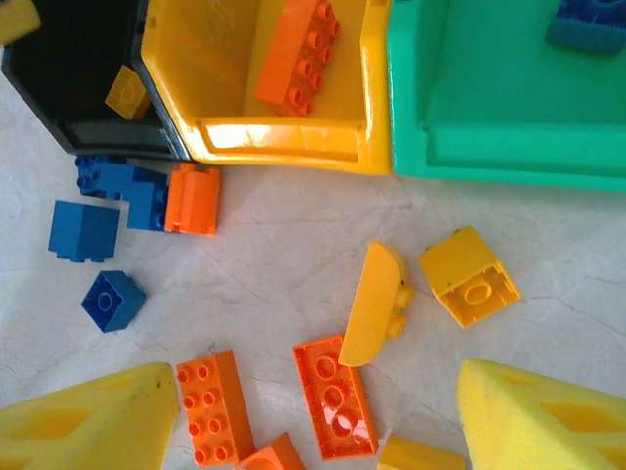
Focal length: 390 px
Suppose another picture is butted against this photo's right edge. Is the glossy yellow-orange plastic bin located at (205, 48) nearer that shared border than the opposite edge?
No
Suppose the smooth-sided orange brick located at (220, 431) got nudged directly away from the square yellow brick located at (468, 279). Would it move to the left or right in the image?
Left
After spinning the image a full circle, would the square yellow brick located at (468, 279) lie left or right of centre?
Right
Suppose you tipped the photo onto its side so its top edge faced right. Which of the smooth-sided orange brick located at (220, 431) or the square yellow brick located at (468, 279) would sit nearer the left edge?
The smooth-sided orange brick
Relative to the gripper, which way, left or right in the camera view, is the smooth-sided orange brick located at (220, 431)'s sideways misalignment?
Left
